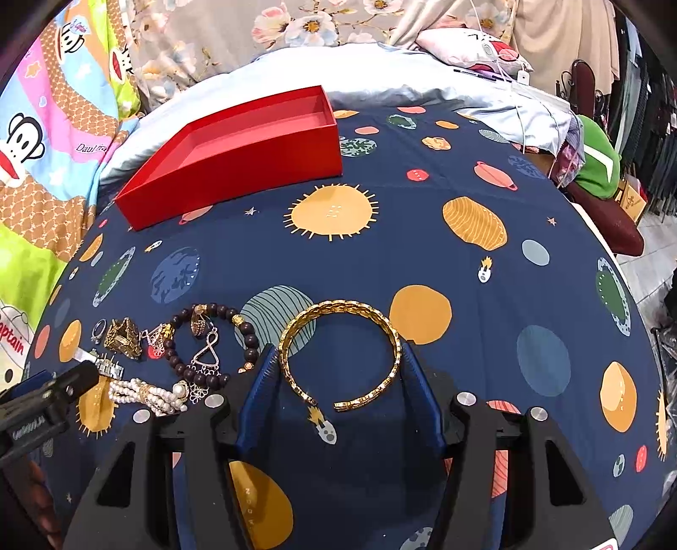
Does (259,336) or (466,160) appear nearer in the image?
(259,336)

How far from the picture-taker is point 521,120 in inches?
14.22

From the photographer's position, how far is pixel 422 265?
6.04 inches

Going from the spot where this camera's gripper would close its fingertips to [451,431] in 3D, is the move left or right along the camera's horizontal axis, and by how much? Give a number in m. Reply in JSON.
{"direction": "right", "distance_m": 0.032}

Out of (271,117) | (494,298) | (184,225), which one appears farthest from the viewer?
(271,117)

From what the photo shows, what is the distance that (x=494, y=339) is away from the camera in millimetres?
119

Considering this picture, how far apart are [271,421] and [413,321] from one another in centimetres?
8.7

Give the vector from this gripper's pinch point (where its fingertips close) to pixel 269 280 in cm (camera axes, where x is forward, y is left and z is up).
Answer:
(3.2, 4.5, 3.9)

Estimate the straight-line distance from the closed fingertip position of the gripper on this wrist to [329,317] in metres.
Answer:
0.023

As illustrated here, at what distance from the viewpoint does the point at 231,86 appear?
1.976ft

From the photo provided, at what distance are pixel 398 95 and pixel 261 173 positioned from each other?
1.088ft

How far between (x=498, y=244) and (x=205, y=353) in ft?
0.664

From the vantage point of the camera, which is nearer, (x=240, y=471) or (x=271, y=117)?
(x=240, y=471)

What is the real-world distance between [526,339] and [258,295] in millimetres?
159

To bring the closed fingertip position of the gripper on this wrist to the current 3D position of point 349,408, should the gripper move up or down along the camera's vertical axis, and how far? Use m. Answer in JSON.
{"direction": "down", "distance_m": 0.019}

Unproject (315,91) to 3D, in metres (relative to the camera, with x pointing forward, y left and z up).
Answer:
(0.332, 0.039, 0.307)

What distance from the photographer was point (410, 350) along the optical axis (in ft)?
0.360

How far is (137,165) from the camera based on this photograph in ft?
1.215

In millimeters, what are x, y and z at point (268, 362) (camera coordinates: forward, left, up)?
(102, 30, -32)

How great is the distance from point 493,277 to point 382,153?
17.4 cm

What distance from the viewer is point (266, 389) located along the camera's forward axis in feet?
0.305

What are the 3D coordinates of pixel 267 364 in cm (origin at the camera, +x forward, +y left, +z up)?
(10.0, 3.0, -3.2)

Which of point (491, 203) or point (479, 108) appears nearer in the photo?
point (491, 203)

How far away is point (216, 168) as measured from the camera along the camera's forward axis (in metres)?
0.194

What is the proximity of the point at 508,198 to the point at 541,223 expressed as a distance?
3.8 centimetres

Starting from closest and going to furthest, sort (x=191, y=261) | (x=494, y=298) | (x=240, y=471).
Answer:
(x=240, y=471)
(x=494, y=298)
(x=191, y=261)

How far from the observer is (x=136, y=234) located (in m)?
0.225
